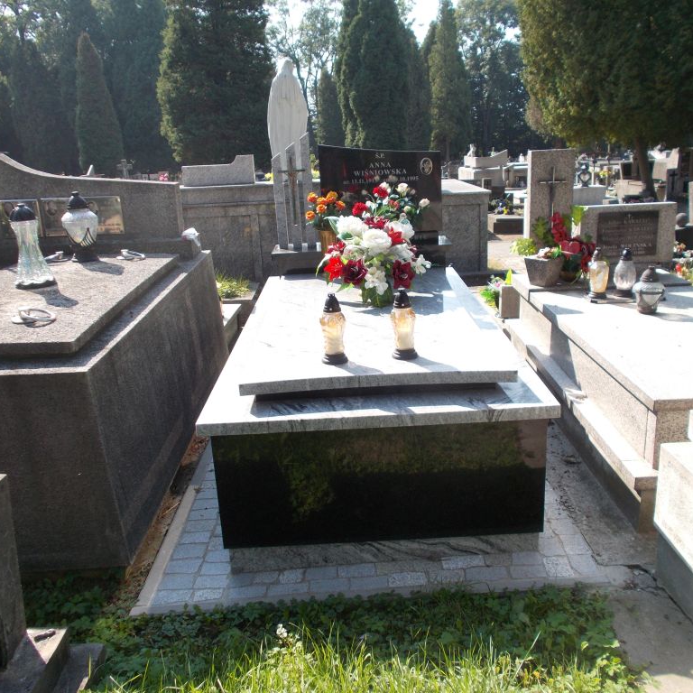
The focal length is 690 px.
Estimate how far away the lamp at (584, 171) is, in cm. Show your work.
Edge pixels: (584, 159), (584, 187)
True span ≈ 31.0 cm
Span in the image = 187 - 159 = 28 px
Depth = focal length * true span / span in the image = 690 * 31.0 / 28 = 763.9 cm
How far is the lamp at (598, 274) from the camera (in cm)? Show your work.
Edge pixels: (598, 247), (595, 302)
True span ≈ 31.6 cm
Span in the image = sqrt((598 - 595)^2 + (302 - 247)^2) = 55 px
Depth = focal length * true span / span in the image = 690 * 31.6 / 55 = 396.4 cm
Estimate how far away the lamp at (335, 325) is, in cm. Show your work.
Edge pixels: (331, 292), (335, 365)
True span ≈ 26.7 cm
Span in the image = sqrt((335 - 331)^2 + (365 - 292)^2) = 73 px
Depth = focal length * true span / span in the image = 690 * 26.7 / 73 = 252.4 cm
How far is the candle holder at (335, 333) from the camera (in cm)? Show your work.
Edge pixels: (331, 292), (335, 365)
True span ≈ 26.7 cm
Span in the image = sqrt((335 - 331)^2 + (365 - 292)^2) = 73 px
Depth = focal length * true span / span in the image = 690 * 26.7 / 73 = 252.4 cm
